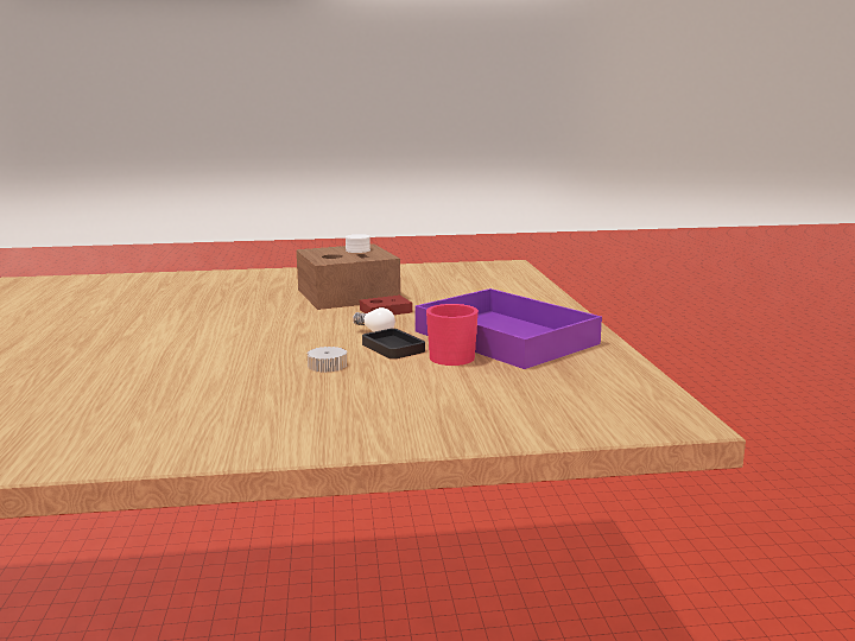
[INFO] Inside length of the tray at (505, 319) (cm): 18.5
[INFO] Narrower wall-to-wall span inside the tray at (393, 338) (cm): 4.2
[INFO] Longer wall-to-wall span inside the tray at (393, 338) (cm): 6.6
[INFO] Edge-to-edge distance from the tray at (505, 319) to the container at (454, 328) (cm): 0.6
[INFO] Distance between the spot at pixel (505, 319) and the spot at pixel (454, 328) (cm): 19.5
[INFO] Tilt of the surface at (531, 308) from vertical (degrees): 0
